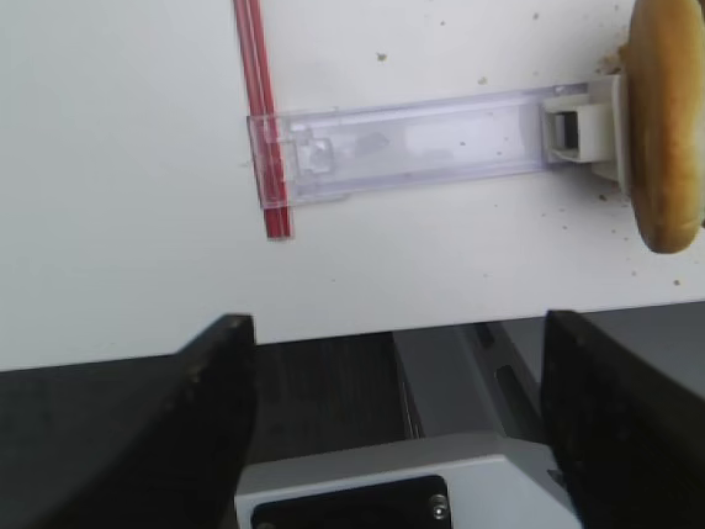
<question>how much left or right till im lined up with the red strip
(Unit: centimeters) No need to be exact.</question>
<answer>Just about 5 cm to the left.</answer>
<question>How far does the hand need to go straight ahead to be even with the red strip? (Unit: centimeters) No need to be exact.</question>
<answer>15 cm in the pointing direction.</answer>
<question>The red strip relative to the end effector axis, up/down, as seen from the wrist camera? (Unit: centimeters) No need to be exact.</question>
<answer>Just 2 cm up.</answer>
